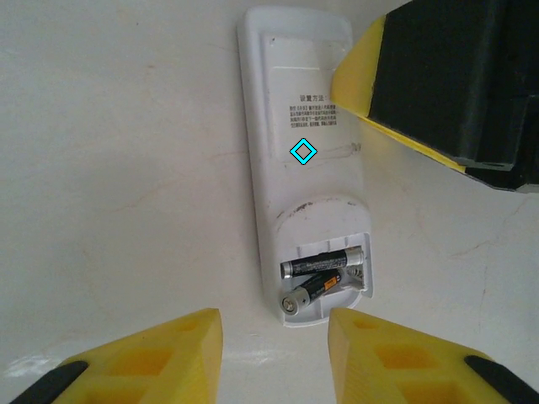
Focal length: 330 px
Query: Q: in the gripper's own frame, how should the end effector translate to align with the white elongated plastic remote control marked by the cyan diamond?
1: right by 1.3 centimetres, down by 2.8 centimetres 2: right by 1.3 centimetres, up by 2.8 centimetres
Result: 2
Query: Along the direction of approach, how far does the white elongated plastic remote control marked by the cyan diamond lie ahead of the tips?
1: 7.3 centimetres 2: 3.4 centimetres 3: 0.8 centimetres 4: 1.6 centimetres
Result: 1
